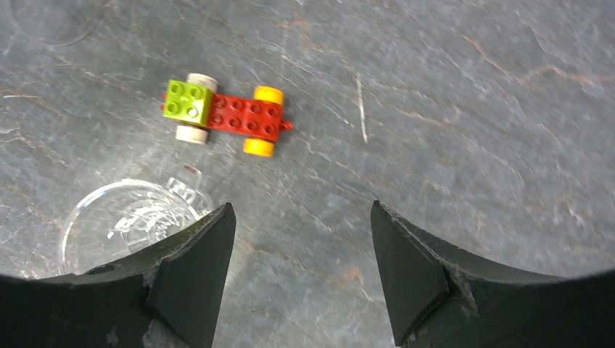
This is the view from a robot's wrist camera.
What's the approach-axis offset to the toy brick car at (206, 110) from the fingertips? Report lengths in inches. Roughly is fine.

Still 5 inches.

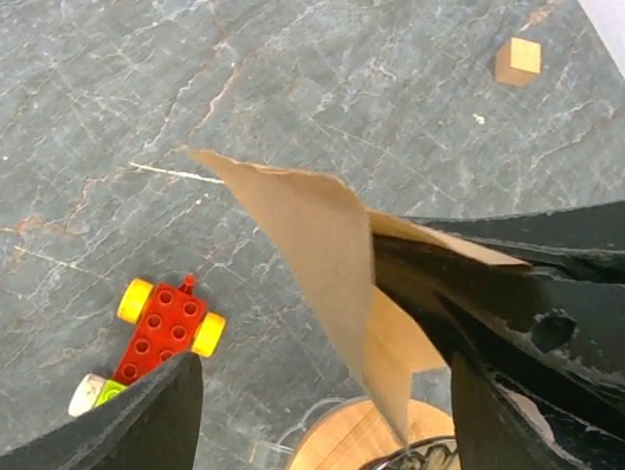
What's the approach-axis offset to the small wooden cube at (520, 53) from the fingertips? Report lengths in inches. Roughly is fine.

Still 14 inches.

